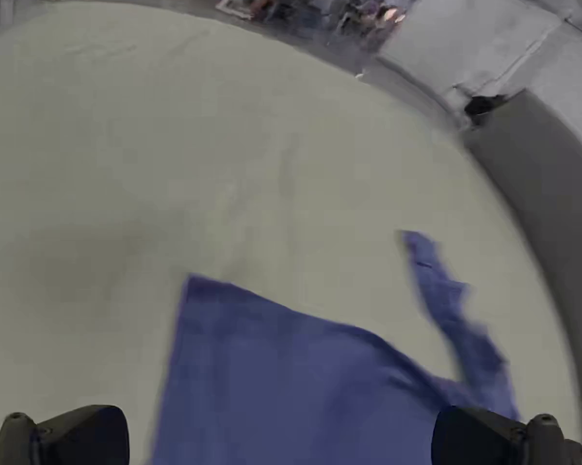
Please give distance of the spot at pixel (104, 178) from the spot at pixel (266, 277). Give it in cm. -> 19.4 centimeters
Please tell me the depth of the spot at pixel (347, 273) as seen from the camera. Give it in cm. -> 30.3 centimeters
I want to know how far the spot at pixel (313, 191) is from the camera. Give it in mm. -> 365 millimeters
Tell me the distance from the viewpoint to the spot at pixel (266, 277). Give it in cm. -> 25.4 centimeters
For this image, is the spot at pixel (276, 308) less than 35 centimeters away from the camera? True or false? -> true
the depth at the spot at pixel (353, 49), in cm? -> 515.6 centimeters
